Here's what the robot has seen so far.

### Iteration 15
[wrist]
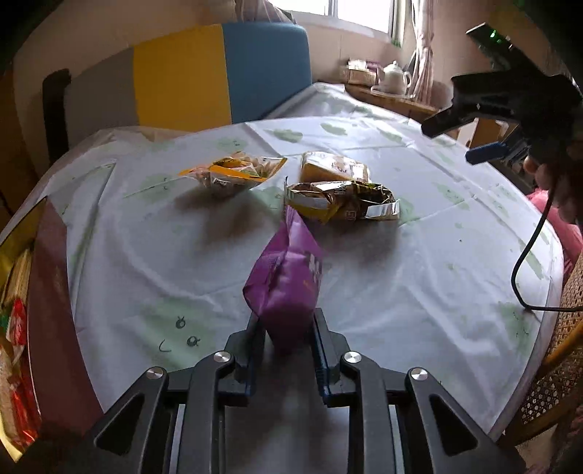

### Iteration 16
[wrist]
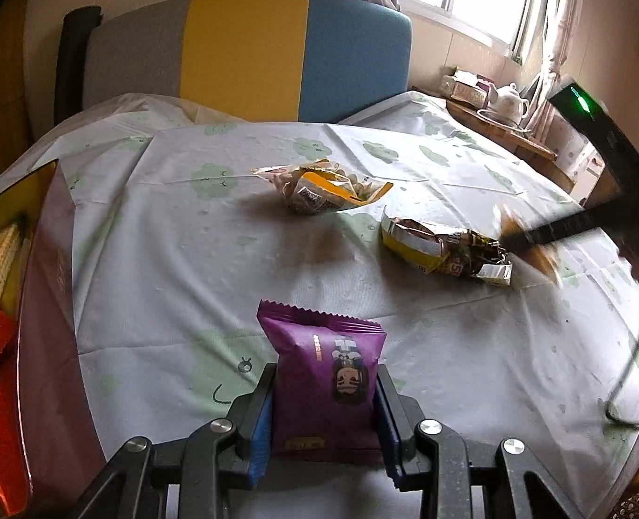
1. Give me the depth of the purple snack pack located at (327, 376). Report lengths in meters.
0.093
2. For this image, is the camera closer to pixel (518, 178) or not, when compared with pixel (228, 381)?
No
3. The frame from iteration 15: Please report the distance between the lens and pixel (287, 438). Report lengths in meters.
0.082
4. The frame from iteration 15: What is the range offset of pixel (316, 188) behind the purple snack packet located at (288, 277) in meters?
0.084
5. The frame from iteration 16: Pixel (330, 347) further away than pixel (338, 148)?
No
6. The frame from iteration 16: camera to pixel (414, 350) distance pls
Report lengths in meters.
0.142
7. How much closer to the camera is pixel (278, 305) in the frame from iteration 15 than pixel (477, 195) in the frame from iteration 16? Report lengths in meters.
0.241
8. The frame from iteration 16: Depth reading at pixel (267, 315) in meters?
0.110
